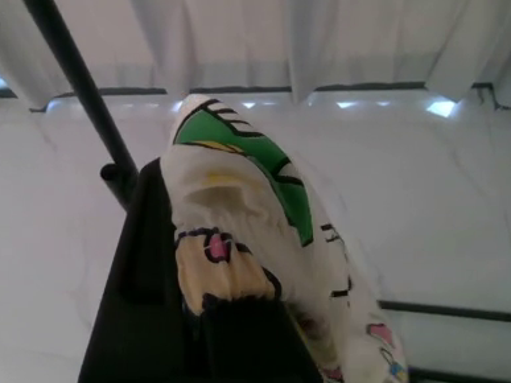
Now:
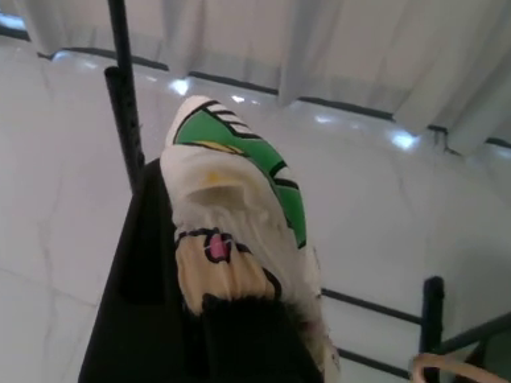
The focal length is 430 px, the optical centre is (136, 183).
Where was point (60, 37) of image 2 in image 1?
[47, 86]
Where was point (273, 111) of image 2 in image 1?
[290, 109]
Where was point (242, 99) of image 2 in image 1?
[253, 104]
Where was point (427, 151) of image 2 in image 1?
[474, 113]
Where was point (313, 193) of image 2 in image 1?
[358, 192]
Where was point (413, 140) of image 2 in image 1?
[456, 105]
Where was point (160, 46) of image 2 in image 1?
[152, 71]
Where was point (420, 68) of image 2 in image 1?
[445, 26]
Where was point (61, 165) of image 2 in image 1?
[81, 224]
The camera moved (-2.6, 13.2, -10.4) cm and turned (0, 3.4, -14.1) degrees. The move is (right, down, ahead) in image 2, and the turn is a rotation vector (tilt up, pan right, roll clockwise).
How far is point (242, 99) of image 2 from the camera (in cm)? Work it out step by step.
Same point in image 1: (253, 104)
Lens distortion: small
With the camera's turn undone = (253, 104) rotated by (0, -3.4, 14.1) degrees = (242, 133)
Disparity in y = 133 - 99 = 34 px
Pixels from centre = 133 - 183 = -50 px
Depth = (focal length · move down - pixels from centre · move ahead) / disparity = (430 · 13.2 - (-50) · (-10.4)) / 34 = (5676 - 520) / 34 = 5156 / 34 = 151.6 cm
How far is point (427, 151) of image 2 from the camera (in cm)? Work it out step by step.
Same point in image 1: (474, 113)
Lens distortion: too large to triangulate
Depth by eye ≈ 133.7 cm
